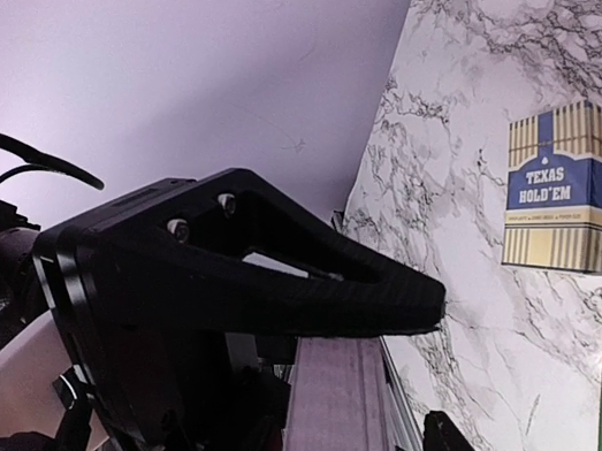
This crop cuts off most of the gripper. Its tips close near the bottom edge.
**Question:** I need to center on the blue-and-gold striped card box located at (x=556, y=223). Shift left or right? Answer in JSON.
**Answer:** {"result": "right"}

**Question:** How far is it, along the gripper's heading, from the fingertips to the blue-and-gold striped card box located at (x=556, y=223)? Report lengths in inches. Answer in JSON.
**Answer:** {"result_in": 4.3}

